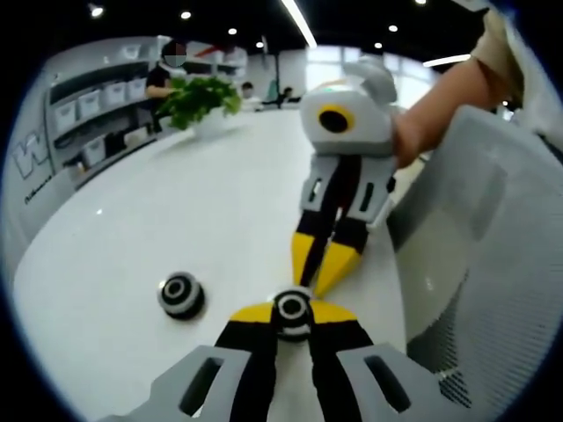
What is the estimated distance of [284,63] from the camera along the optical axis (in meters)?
3.680

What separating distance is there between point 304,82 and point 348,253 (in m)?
5.108

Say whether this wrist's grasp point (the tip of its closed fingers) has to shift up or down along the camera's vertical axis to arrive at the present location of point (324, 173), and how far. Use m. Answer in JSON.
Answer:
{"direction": "up", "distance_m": 0.098}

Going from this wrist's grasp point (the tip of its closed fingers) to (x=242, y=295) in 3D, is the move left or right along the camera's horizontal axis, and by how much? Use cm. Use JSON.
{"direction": "left", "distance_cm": 4.3}

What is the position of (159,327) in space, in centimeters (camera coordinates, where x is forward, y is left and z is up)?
(11.3, 11.3, -9.7)

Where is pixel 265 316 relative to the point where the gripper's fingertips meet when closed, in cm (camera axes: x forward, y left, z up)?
(-2.7, 1.6, 0.6)

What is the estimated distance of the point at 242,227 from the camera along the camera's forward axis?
8.72 inches

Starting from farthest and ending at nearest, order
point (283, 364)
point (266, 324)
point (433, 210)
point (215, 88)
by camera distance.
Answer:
point (215, 88)
point (433, 210)
point (283, 364)
point (266, 324)

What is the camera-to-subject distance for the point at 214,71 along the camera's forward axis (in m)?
2.300

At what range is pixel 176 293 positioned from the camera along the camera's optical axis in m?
0.125

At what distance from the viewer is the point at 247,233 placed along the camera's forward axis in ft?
0.696

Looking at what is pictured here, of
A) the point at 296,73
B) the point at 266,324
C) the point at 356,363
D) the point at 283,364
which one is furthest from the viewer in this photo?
the point at 296,73

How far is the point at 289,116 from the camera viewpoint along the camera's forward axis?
42.65 inches

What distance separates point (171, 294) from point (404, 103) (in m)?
5.431

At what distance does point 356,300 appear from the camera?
0.459 ft

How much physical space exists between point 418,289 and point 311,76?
4.920m

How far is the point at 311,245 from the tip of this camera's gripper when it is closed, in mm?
49

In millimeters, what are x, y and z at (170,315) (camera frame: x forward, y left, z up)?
(117, 99, -83)

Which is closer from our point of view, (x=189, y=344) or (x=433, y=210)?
(x=189, y=344)

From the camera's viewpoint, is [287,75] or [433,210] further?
[287,75]

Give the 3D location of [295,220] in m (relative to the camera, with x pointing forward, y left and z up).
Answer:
(0.230, -0.008, -0.005)

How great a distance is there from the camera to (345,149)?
0.149m

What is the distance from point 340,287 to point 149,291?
18.8 centimetres

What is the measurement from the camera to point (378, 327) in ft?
0.384

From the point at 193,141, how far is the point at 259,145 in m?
0.393

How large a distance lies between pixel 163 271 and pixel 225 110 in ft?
2.292

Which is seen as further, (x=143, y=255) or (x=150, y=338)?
(x=143, y=255)
